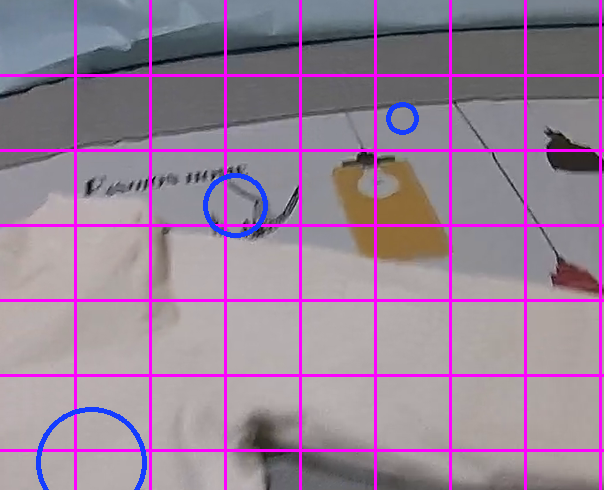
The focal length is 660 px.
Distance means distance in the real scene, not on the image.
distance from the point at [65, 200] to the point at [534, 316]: 33.6 cm
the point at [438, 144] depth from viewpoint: 50.6 cm
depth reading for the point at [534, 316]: 36.2 cm
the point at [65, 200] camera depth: 47.6 cm
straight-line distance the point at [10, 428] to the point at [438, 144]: 36.4 cm
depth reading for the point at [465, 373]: 33.3 cm
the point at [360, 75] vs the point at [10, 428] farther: the point at [360, 75]
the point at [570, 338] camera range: 34.8 cm
